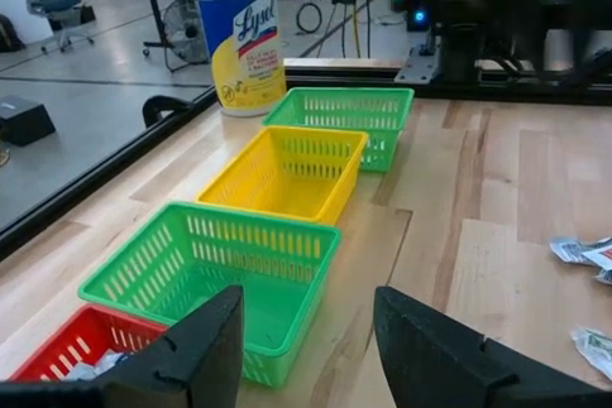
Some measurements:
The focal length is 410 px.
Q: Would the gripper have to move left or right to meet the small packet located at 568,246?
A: right
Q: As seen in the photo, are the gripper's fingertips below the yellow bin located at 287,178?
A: yes
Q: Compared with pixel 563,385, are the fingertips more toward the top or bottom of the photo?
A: top
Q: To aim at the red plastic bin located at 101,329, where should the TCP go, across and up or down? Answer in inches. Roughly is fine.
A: 5 to the left / 4 down
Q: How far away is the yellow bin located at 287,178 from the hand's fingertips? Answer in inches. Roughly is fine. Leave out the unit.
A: 14
